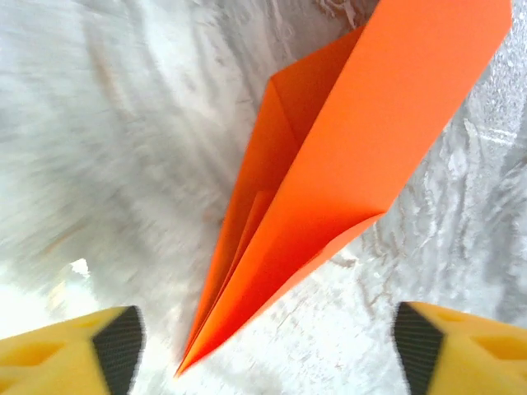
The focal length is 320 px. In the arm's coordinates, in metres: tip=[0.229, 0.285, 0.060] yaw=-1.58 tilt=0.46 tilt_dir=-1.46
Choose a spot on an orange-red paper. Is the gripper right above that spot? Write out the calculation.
Orange-red paper: pixel (311, 205)
Going straight down, the gripper lands at: (219, 251)
Gap right in the picture ≈ 0.031 m
Gap up in the picture ≈ 0.020 m
Picture right, in the arm's axes = (cos(yaw), sin(yaw)) = (cos(-1.58), sin(-1.58)) = (-0.009, -1.000)
Picture up, in the arm's axes = (-sin(yaw), cos(yaw)) = (1.000, -0.009)
Move = gap right * picture right + gap up * picture up = 0.031 * (-0.009, -1.000) + 0.020 * (1.000, -0.009) = (0.020, -0.031) m
New position = tip + move = (0.229, 0.285) + (0.020, -0.031) = (0.249, 0.254) m
Length of the move = sqrt(0.020^2 + (-0.031)^2) = 0.037 m
Lined up (within 0.02 m)? 0.037 >= 0.02, so no
